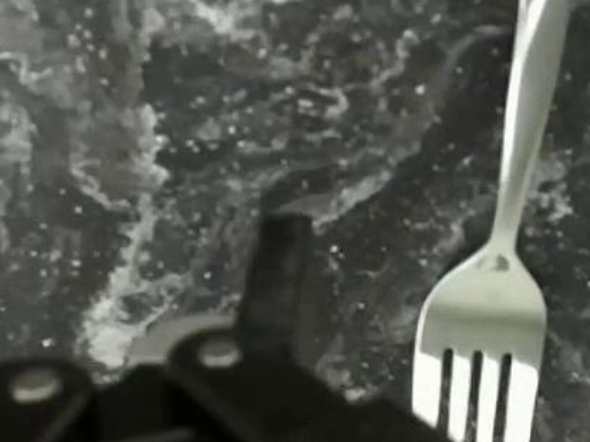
Operator: What is the depth value of the fork at pixel (538, 47)?
[1] 0.356 meters [2] 0.253 meters [3] 0.179 meters
Robot: [3] 0.179 meters
Operator: What is the depth value of the spot at pixel (260, 421)?
[1] 0.105 meters [2] 0.048 meters
Robot: [1] 0.105 meters
Operator: What is the depth value of the spot at pixel (223, 370)?
[1] 0.114 meters [2] 0.060 meters [3] 0.032 meters
Robot: [1] 0.114 meters
Operator: What is the depth value of the spot at pixel (358, 353)?
[1] 0.138 meters [2] 0.227 meters [3] 0.373 meters
Robot: [2] 0.227 meters
Operator: What is the depth value of the spot at pixel (570, 152)?
[1] 0.192 meters [2] 0.317 meters
Robot: [1] 0.192 meters
Operator: What is the depth value of the spot at pixel (360, 373)?
[1] 0.231 meters [2] 0.456 meters [3] 0.641 meters [4] 0.325 meters
Robot: [1] 0.231 meters
Operator: Between the spot at pixel (573, 240) and the spot at pixel (260, 407), what's closest to the camera?
[1] the spot at pixel (260, 407) [2] the spot at pixel (573, 240)
Robot: [1] the spot at pixel (260, 407)
